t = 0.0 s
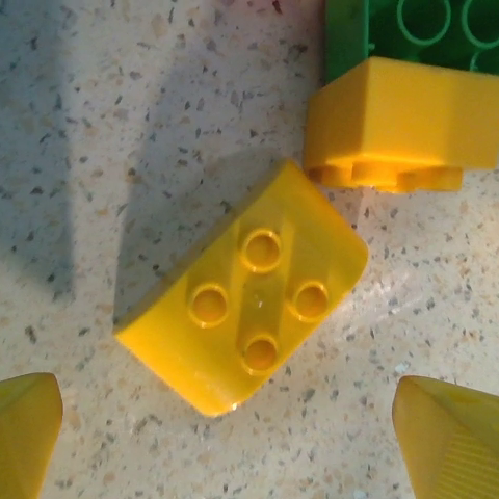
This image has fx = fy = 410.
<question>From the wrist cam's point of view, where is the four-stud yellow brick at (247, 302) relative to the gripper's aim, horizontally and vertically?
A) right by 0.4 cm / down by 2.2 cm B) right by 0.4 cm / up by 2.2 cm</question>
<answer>B</answer>
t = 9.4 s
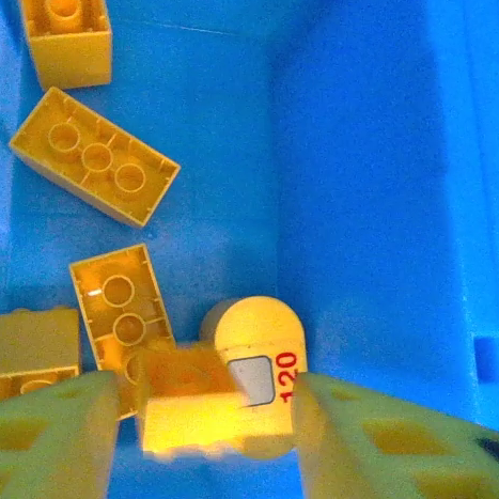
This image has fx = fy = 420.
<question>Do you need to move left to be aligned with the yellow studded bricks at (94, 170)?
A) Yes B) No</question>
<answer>A</answer>
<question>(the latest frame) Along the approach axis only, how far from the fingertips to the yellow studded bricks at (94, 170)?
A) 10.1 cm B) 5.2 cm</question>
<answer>A</answer>
